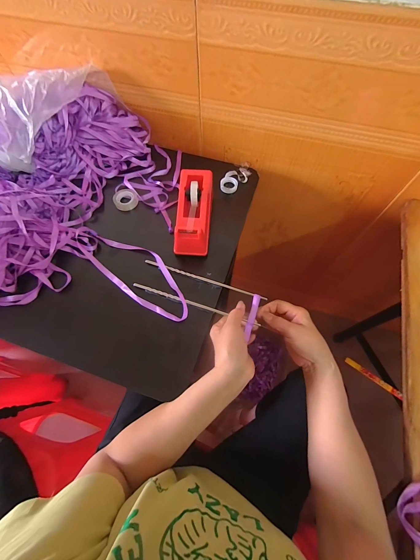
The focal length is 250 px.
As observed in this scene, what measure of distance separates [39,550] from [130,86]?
2.273 ft

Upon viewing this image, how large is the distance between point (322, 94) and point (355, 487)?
592 mm

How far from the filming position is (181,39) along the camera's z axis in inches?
16.42

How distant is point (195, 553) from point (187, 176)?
1.609 feet

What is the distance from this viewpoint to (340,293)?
90.7cm

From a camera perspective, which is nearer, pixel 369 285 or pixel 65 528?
pixel 65 528

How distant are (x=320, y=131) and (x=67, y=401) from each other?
1.254 m

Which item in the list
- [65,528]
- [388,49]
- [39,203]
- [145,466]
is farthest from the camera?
[39,203]

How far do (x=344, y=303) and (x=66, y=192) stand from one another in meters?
0.953

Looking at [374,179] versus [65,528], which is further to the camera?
[374,179]

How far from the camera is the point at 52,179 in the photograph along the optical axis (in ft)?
1.693

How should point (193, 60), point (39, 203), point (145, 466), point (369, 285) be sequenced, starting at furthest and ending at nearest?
point (369, 285) → point (39, 203) → point (193, 60) → point (145, 466)

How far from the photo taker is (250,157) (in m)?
0.577

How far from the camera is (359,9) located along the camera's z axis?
329 mm

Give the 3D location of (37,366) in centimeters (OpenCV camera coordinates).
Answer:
(-81.9, 40.9, 116.8)

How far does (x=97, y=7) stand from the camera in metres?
0.415

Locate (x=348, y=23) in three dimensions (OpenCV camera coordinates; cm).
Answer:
(19.4, -35.9, 34.3)

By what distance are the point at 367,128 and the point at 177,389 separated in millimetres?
560

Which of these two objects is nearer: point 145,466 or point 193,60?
point 145,466

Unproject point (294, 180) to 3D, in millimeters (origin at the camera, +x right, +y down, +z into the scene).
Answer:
(202, -238, 587)

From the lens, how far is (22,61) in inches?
21.54

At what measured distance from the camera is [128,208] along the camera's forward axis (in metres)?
0.514

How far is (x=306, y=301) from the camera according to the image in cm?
98.5
